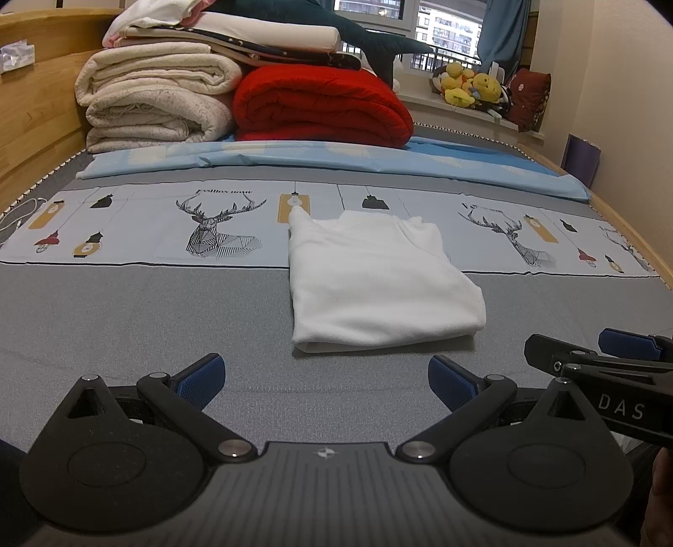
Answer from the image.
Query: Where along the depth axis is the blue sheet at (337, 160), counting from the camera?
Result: Roughly 783 mm from the viewpoint.
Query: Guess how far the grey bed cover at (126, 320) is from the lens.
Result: Maybe 341 mm.
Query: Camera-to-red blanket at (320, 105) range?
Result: Somewhere near 826 mm.
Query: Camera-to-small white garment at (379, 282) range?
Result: It's roughly 367 mm from the lens.
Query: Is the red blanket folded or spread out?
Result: The red blanket is folded into a thick bundle.
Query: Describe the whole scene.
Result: A gripper with blue-padded fingers faces a bed with a grey cover and a white garment lying on it. Behind the garment are a pale strip printed with deer and lamps, a blue cloth, and a pile of bedding. Plush toys sit on the ledge by the window.
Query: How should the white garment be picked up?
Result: Gently, gripping the fabric's edge.
